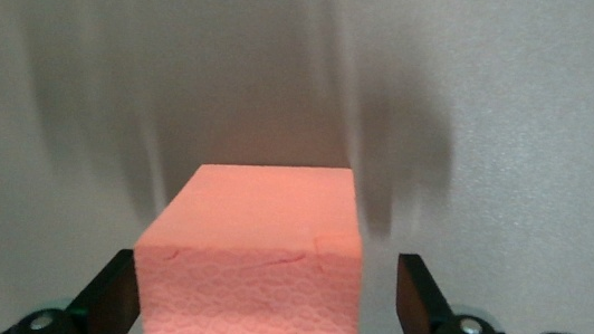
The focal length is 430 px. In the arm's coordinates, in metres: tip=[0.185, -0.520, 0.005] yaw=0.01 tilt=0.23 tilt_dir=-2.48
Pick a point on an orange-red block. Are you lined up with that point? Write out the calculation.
Orange-red block: at (256, 270)
Going straight down, the gripper lands at: (278, 256)
Offset right in the picture ≈ 0.009 m, ignoring height (the point only appears left of the landing spot because of the viewpoint)
Offset up in the picture ≈ 0.034 m, ignoring height (the point only appears below the landing spot because of the viewpoint)
Picture right, in the arm's axes = (cos(yaw), sin(yaw)) = (cos(0.01), sin(0.01)) = (1.000, 0.010)
Picture up, in the arm's axes = (-sin(yaw), cos(yaw)) = (-0.010, 1.000)
Move = offset right · picture right + offset up · picture up = 0.009 · (1.000, 0.010) + 0.034 · (-0.010, 1.000) = (0.009, 0.034) m
Goal = tip + move = (0.185, -0.520) + (0.009, 0.034) = (0.194, -0.486) m
Distance to move = √(0.009² + 0.034²) = 0.035 m
Lined up (within 0.02 m)? 0.035 ≥ 0.02, so no
